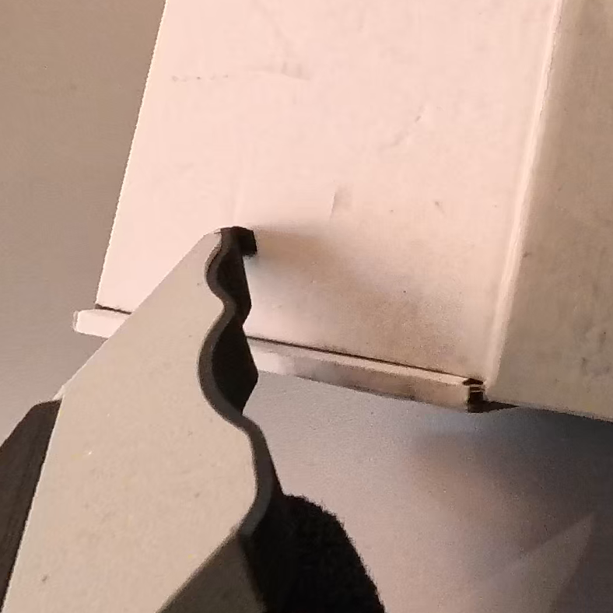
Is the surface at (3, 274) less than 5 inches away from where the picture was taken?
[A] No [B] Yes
[A]
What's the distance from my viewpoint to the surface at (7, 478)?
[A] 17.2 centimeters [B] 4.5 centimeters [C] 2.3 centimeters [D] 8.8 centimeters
[D]
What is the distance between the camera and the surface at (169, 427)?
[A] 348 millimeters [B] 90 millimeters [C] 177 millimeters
[B]
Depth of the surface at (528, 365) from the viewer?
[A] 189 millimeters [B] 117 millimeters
[B]
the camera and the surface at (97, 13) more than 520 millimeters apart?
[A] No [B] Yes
[A]
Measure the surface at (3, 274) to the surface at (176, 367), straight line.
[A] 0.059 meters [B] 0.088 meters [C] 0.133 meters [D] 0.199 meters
[D]
